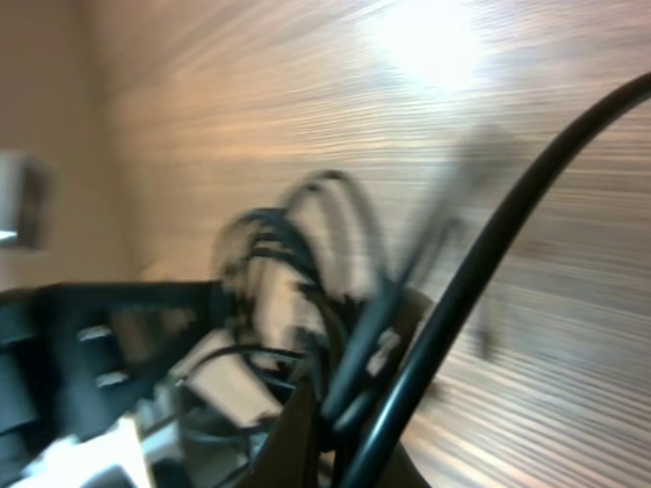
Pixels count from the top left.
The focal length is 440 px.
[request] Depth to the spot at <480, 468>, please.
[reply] I'd say 33.8 cm.
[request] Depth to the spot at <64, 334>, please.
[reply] I'd say 18.0 cm.
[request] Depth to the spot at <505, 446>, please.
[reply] I'd say 31.4 cm.
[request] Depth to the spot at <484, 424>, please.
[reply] I'd say 32.3 cm.
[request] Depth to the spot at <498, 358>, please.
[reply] I'd say 29.8 cm.
